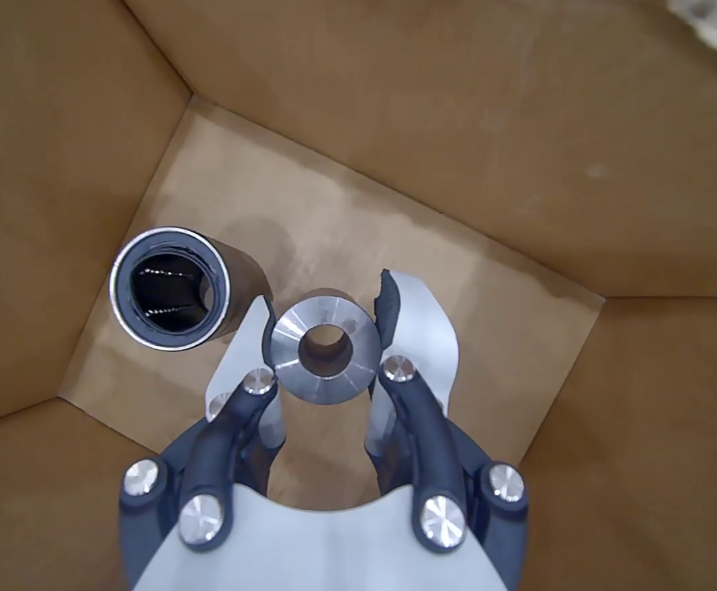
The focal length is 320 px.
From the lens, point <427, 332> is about 8.8 cm away.
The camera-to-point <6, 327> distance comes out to 13.7 cm.
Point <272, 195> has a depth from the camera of 19.4 cm.
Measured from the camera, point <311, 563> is 4.9 cm away.
